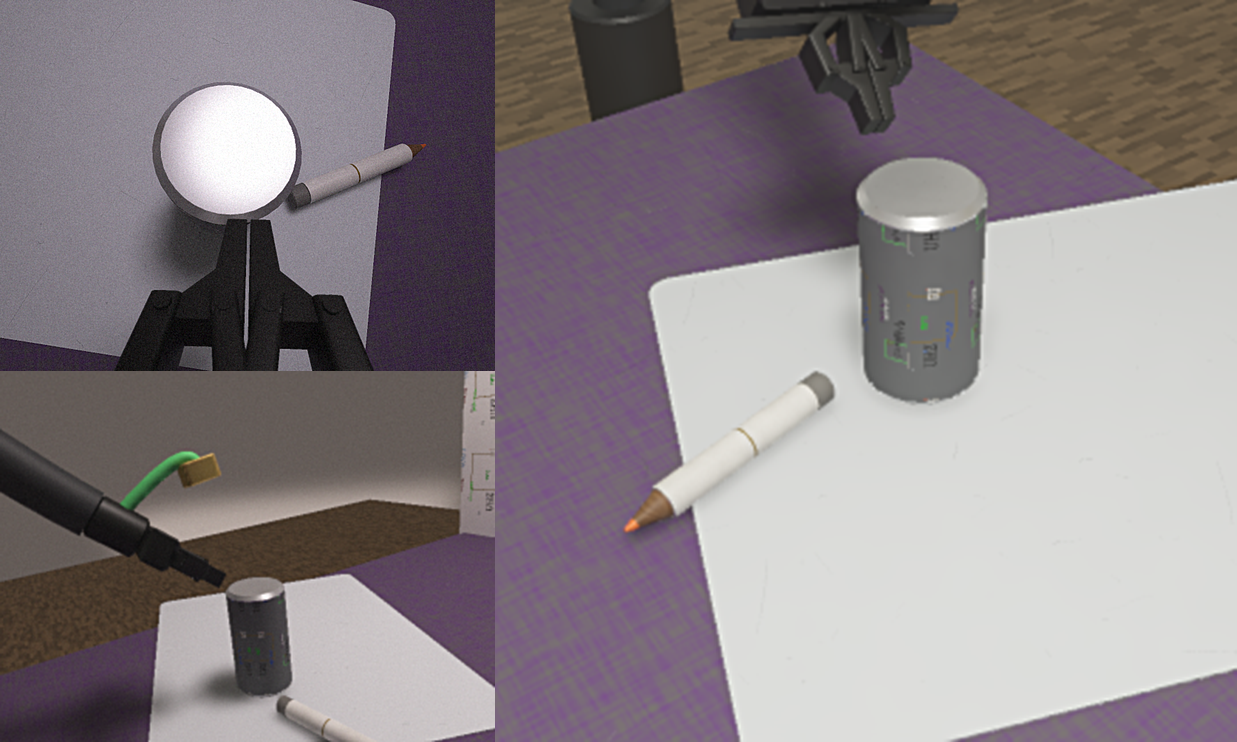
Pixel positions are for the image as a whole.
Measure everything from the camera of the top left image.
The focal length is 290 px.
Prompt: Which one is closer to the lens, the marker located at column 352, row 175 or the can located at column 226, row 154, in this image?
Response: the can

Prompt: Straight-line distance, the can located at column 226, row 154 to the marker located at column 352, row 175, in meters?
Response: 0.153 meters

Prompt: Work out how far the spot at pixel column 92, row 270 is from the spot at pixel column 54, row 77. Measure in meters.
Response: 0.164 meters

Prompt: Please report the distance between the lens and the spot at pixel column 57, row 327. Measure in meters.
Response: 0.206 meters

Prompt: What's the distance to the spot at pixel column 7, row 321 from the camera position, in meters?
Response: 0.203 meters

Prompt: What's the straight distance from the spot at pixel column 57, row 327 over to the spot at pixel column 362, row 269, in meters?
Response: 0.241 meters

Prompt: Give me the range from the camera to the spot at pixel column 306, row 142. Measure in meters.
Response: 0.261 meters

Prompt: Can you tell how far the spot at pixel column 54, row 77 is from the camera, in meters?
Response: 0.242 meters

